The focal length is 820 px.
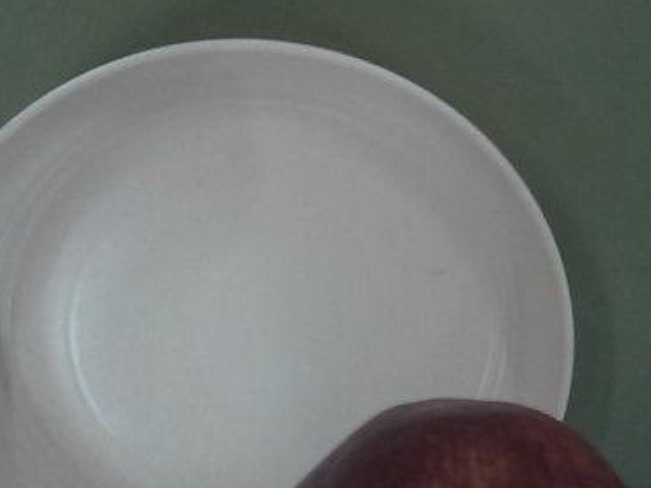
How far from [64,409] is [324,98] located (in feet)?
0.463

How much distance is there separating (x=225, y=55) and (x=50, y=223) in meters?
0.082

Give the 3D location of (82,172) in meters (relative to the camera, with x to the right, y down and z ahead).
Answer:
(-0.077, -0.023, 0.268)

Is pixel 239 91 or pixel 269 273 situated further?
pixel 269 273

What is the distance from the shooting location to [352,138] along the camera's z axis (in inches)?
10.38

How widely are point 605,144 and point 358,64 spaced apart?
89mm

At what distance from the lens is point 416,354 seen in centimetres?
28.6

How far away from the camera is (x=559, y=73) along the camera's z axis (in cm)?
26.2

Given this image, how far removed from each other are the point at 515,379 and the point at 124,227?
14.2cm

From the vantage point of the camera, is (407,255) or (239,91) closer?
(239,91)

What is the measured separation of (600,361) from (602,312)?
0.019 m

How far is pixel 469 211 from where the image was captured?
0.268 meters

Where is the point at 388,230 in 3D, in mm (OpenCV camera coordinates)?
(21, -4, 274)

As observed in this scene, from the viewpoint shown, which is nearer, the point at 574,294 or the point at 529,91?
the point at 529,91

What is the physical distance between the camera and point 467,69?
26.2 cm

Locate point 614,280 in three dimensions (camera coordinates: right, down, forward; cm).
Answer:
(10.2, 1.3, 28.4)

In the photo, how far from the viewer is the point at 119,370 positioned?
293 mm

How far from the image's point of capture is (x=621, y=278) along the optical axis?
0.284 metres

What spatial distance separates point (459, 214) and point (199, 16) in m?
0.105

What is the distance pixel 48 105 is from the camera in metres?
0.241

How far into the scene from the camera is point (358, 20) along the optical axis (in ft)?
0.848
